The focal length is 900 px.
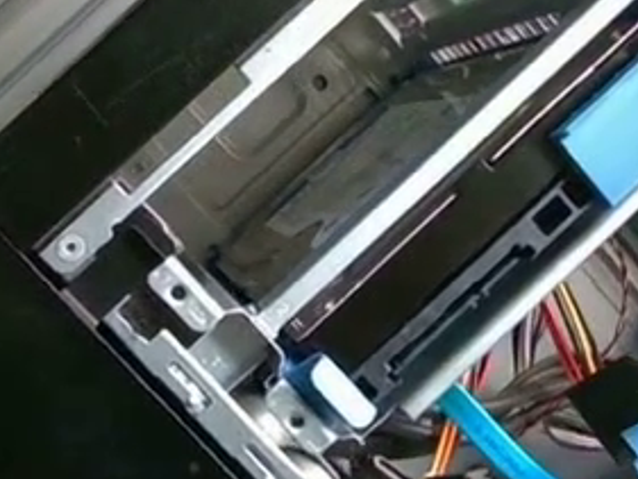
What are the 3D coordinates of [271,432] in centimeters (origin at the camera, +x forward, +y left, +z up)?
(18.4, 1.0, -3.9)

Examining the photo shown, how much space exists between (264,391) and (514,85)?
8.2cm

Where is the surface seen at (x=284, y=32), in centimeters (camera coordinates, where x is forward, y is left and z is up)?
(16.8, 0.7, 3.9)

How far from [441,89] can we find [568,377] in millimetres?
104

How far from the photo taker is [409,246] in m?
0.19

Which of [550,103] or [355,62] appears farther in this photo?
[355,62]

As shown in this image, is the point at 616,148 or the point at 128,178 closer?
the point at 128,178

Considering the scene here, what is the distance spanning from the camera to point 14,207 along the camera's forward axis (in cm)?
15.3

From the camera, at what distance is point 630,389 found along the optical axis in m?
0.17

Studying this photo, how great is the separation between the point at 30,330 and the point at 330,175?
0.15 meters

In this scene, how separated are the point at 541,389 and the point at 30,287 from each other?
19.8cm

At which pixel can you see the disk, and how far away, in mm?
(473, 264), 196 mm

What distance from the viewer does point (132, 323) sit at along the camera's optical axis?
0.17m

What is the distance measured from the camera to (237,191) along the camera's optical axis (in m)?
0.34

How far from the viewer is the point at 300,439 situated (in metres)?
0.18

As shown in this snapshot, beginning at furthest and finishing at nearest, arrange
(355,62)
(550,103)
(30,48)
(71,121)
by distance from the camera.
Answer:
(355,62), (30,48), (550,103), (71,121)

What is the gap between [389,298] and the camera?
193 mm

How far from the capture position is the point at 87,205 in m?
0.16
